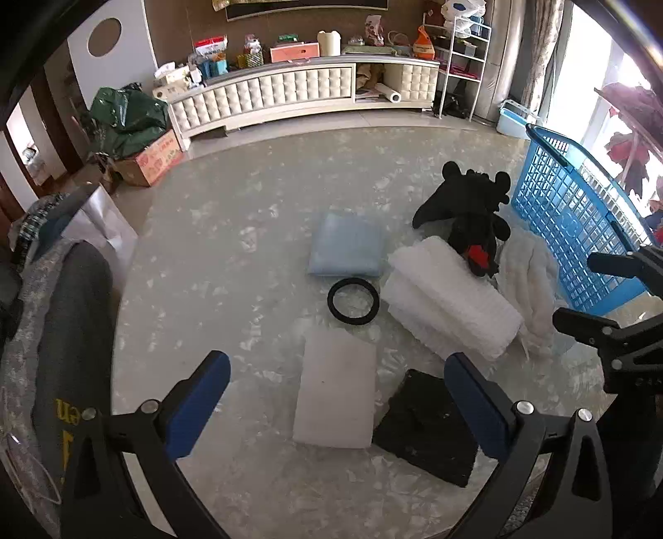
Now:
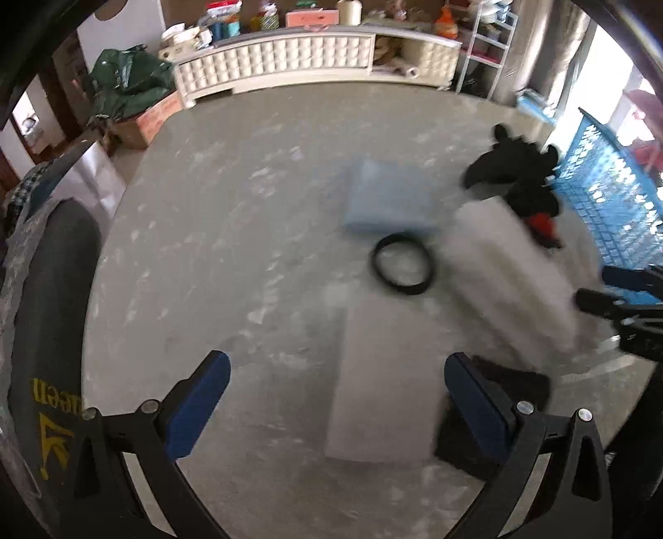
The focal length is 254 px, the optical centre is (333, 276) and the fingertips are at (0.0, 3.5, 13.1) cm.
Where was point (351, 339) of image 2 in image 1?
[309, 359]
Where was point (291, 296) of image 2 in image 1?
[271, 330]
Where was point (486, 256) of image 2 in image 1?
[415, 291]
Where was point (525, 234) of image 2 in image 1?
[459, 267]
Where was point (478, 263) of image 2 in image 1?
[409, 298]
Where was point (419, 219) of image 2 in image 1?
[368, 263]
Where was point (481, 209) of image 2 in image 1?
[415, 252]
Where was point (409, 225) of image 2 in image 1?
[358, 270]
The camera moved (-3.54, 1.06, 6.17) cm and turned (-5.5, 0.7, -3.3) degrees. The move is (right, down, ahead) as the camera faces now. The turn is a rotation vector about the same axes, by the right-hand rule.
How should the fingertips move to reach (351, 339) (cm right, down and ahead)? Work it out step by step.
Match in image 1: (309, 359)
Lens distortion: small
Without the rotation = (309, 359) rotated by (5.5, -0.7, 3.3) degrees = (303, 331)
Disparity in x = 303 - 351 = -48 px
Pixels from centre = 303 - 333 = -30 px
Depth = (focal length * move right - pixels from centre * move ahead) / disparity = (254 * (-3.54) - (-30) * 6.17) / (-48) = (-899.16 - (-185.1)) / (-48) = -714.06 / (-48) = 14.9 cm
Right of the camera = (x - centre x) * depth / focal length = (351 - 333) * 14.9 / 254 = 1.1 cm
Down from the camera = (y - centre y) * depth / focal length = (339 - 276) * 14.9 / 254 = 3.7 cm
Offset = (right, down, depth) - fingertips = (1.1, 3.7, 14.9) - (0.0, 3.5, 13.1) = (1.1, 0.2, 1.8) cm
If I closed now, would that point be between the fingertips? no
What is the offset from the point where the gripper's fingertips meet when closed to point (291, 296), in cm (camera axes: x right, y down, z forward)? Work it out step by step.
Match in image 1: (271, 330)
Lens distortion: too large to triangulate
Depth ≈ 17.1 cm
Right of the camera = (x - centre x) * depth / focal length = (291 - 333) * 17.1 / 254 = -2.8 cm
Down from the camera = (y - centre y) * depth / focal length = (296 - 276) * 17.1 / 254 = 1.3 cm
Offset = (right, down, depth) - fingertips = (-2.8, 1.3, 17.1) - (0.0, 3.5, 13.1) = (-2.8, -2.2, 4.0) cm
If I closed now, would that point be between the fingertips? no
